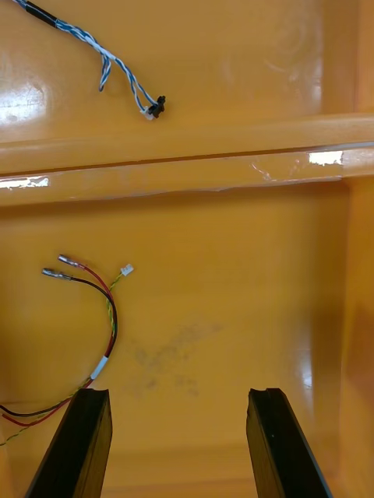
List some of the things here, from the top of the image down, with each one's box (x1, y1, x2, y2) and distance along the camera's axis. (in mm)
- yellow plastic bin: [0, 0, 374, 498]; 229 mm
- blue and white cable: [13, 0, 159, 120]; 194 mm

